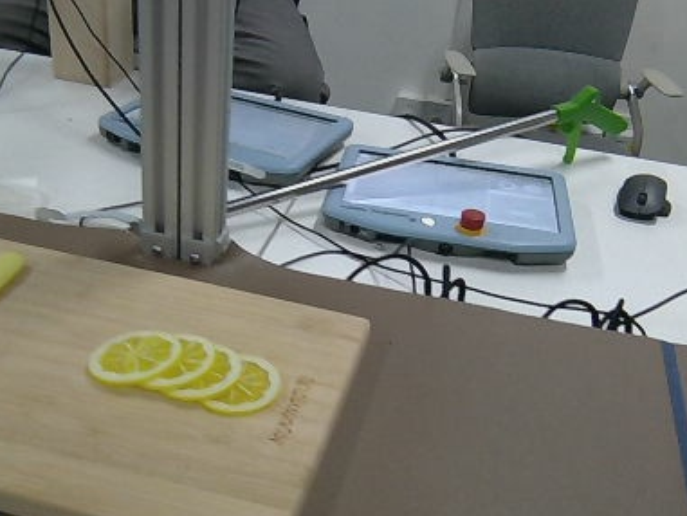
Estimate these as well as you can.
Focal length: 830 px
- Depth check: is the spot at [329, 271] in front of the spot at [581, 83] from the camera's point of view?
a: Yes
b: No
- a
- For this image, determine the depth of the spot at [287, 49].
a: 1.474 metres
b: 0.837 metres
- a
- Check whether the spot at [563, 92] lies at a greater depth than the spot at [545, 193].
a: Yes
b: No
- a
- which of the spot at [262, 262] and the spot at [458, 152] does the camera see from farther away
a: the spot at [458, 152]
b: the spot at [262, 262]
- a
